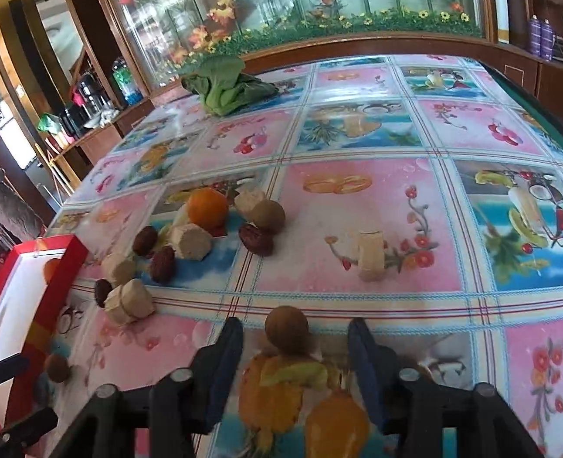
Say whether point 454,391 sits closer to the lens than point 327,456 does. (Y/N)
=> Y
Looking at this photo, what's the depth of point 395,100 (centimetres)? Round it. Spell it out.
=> thirty centimetres
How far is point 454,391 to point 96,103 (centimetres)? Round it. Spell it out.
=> two hundred eight centimetres
